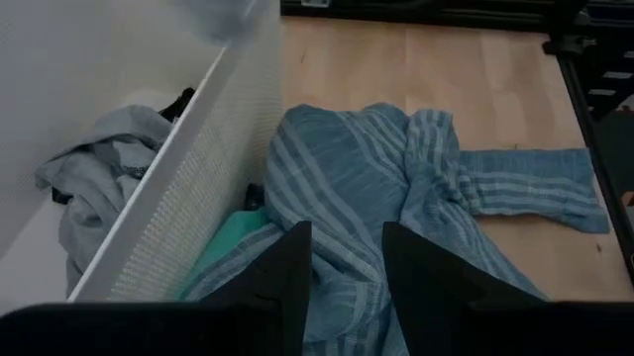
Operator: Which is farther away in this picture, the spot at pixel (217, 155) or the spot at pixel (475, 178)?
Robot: spot at pixel (475, 178)
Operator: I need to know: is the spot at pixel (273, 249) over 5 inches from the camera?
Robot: No.
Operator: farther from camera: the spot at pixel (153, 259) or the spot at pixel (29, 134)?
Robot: spot at pixel (29, 134)
